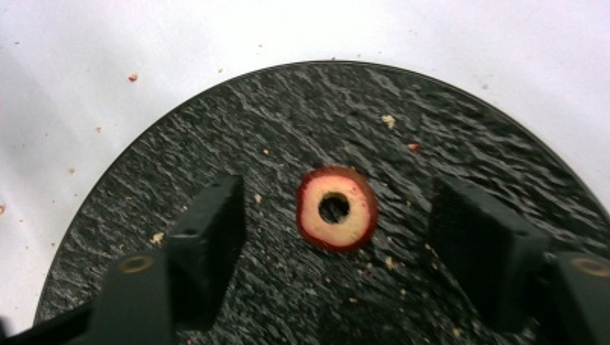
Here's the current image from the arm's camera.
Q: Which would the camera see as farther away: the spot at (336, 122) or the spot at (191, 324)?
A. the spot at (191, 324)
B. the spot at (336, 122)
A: B
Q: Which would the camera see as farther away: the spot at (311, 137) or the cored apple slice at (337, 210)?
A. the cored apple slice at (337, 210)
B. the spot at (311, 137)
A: B
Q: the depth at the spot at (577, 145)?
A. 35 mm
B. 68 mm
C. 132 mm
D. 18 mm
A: C
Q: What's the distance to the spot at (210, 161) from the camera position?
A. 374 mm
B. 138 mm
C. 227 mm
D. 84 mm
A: B
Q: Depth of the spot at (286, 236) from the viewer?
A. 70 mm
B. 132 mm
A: B
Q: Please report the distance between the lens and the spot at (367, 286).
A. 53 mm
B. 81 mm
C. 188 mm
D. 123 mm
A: D
